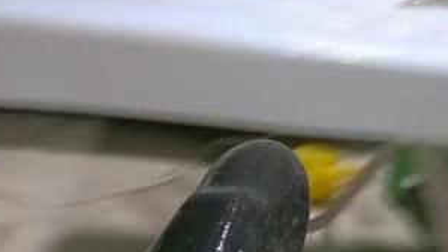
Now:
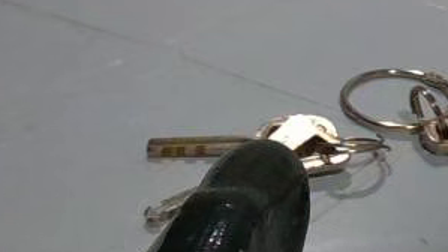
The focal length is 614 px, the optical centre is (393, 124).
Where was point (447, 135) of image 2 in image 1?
out of view
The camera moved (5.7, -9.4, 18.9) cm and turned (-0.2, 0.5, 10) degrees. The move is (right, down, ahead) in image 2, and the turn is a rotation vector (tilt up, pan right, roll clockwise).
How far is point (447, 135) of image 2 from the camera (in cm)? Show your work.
In image 1: out of view, so can't triangulate
Depth by eye ≈ 20.1 cm
